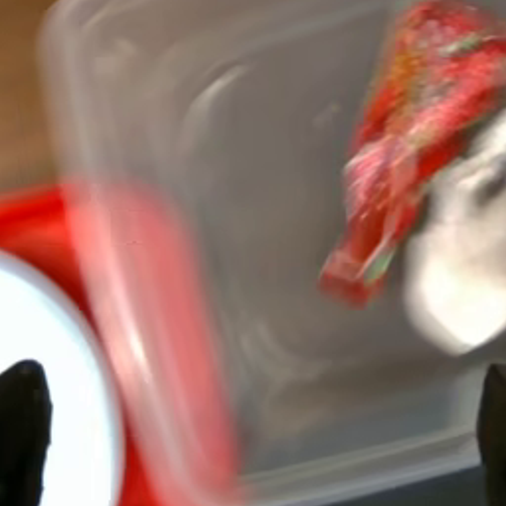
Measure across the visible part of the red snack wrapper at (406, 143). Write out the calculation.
Actual size ≈ 14.6 cm
Opposite edges: (332, 293), (475, 8)
Apparent size = √((475 − 332)² + (293 − 8)²) = 319 px
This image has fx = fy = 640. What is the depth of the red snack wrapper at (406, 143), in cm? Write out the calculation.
Distance = focal length × actual size / apparent size = 640 × 14.6 / 319 = 29.3 cm
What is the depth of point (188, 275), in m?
0.30
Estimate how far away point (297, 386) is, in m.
0.29
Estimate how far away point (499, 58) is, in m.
0.28
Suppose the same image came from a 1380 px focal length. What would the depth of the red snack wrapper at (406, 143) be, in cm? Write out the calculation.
Distance = focal length × actual size / apparent size = 1380 × 14.6 / 319 = 63.2 cm
